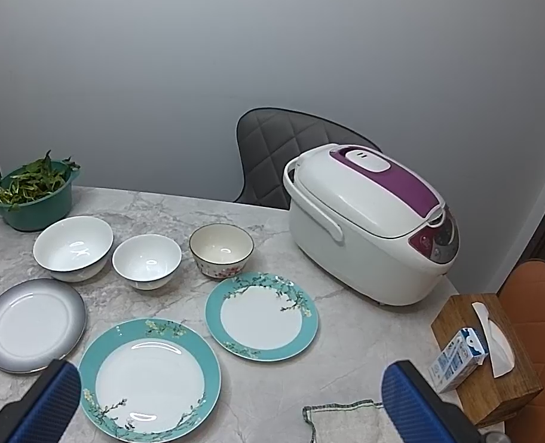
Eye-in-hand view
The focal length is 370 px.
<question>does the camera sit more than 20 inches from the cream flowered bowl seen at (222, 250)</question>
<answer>yes</answer>
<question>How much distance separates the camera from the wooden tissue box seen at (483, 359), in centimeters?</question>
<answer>44.3 centimeters</answer>
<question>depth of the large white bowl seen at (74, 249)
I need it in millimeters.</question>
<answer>634 millimeters</answer>
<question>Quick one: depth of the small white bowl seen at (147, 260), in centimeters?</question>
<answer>62.9 centimeters</answer>
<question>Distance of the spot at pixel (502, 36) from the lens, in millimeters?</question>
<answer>857 millimeters</answer>
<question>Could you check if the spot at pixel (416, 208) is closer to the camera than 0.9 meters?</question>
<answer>yes</answer>
